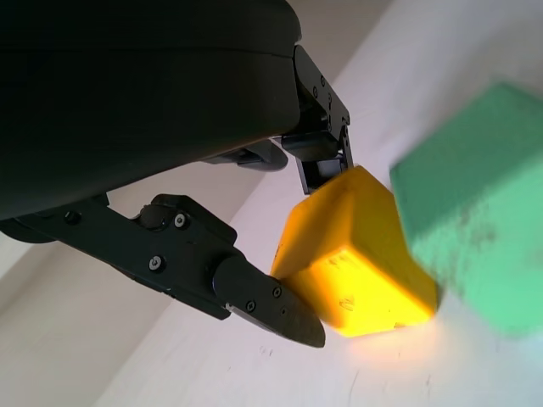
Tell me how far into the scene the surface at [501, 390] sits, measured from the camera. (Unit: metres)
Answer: Roughly 0.10m.
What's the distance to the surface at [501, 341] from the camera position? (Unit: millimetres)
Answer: Roughly 108mm.
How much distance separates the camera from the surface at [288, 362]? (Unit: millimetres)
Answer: Roughly 189mm.
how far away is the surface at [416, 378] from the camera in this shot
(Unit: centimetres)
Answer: Roughly 12cm.
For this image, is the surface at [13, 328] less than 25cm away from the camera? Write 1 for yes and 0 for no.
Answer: 0
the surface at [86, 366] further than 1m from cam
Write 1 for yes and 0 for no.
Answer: 0
